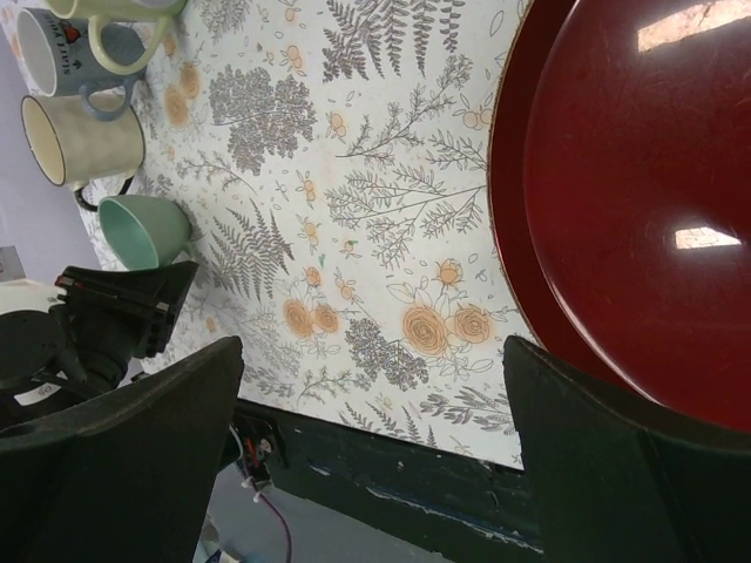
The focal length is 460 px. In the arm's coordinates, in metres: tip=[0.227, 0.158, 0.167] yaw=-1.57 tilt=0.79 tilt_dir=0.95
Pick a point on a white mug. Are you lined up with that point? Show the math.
White mug: pixel (76, 147)
Going straight down, the gripper lands at: (546, 231)
Gap right in the picture ~ -0.442 m
Gap up in the picture ~ 0.011 m
Picture right, in the arm's axes = (cos(yaw), sin(yaw)) = (cos(-1.57), sin(-1.57)) = (0.001, -1.000)
Picture up, in the arm's axes = (-sin(yaw), cos(yaw)) = (1.000, 0.001)
Move = gap right * picture right + gap up * picture up = -0.442 * (0.001, -1.000) + 0.011 * (1.000, 0.001) = (0.011, 0.442) m
Goal = tip + move = (0.227, 0.158) + (0.011, 0.442) = (0.238, 0.600) m
Length of the move = sqrt(0.011**2 + 0.442**2) = 0.442 m
Lined up (within 0.02 m)? 0.442 >= 0.02, so no
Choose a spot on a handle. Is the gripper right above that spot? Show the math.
Handle: pixel (97, 22)
Going straight down, the gripper lands at: (546, 231)
Gap right in the picture ~ -0.327 m
Gap up in the picture ~ 0.112 m
Picture right, in the arm's axes = (cos(yaw), sin(yaw)) = (cos(-1.57), sin(-1.57)) = (0.001, -1.000)
Picture up, in the arm's axes = (-sin(yaw), cos(yaw)) = (1.000, 0.001)
Move = gap right * picture right + gap up * picture up = -0.327 * (0.001, -1.000) + 0.112 * (1.000, 0.001) = (0.112, 0.327) m
Goal = tip + move = (0.227, 0.158) + (0.112, 0.327) = (0.339, 0.485) m
Length of the move = sqrt(0.112**2 + 0.327**2) = 0.346 m
Lined up (within 0.02 m)? 0.346 >= 0.02, so no
